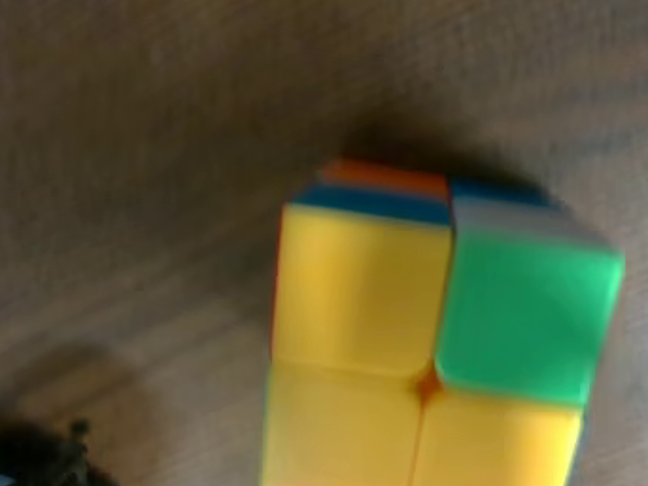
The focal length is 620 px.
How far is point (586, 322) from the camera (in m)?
0.09
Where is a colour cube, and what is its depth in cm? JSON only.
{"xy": [448, 284], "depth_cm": 9.0}
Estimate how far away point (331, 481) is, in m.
0.10
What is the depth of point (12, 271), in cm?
15.1
